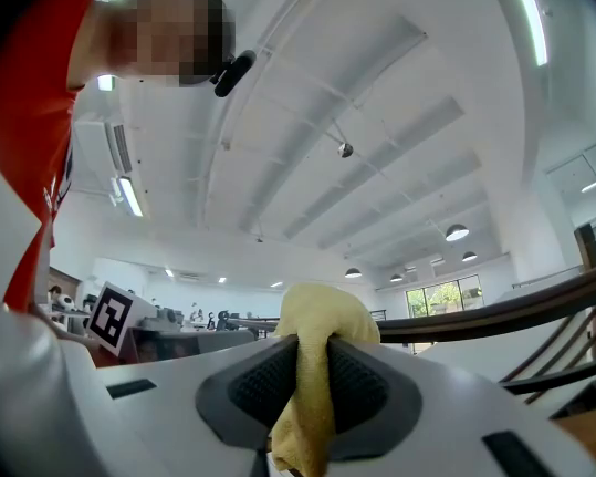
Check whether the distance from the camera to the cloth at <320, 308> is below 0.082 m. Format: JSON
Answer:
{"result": false}
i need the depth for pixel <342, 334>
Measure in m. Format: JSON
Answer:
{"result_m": 0.10}
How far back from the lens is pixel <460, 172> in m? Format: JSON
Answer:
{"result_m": 2.64}
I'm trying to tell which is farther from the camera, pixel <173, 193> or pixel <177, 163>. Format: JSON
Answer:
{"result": "pixel <173, 193>"}
